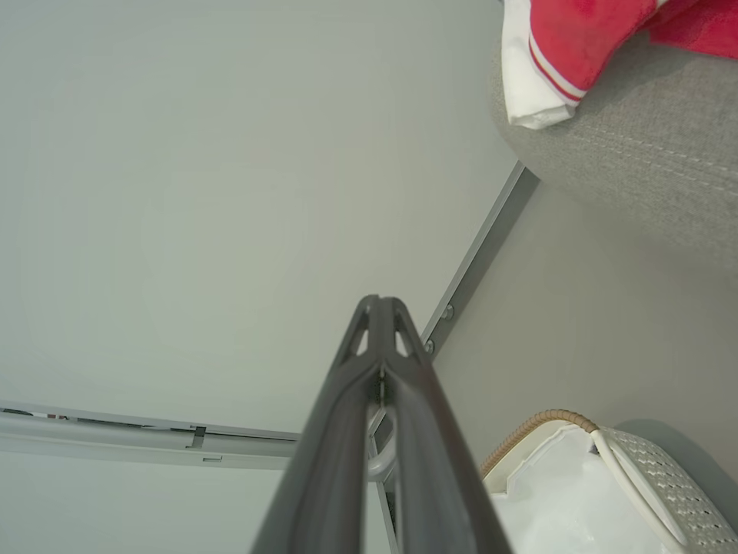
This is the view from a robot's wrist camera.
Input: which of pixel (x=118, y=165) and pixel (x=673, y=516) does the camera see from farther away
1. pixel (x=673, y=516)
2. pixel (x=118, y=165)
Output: 2.
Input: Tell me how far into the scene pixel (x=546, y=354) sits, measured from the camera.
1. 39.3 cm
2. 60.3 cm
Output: 2.
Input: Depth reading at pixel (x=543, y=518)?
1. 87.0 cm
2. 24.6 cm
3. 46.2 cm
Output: 3.
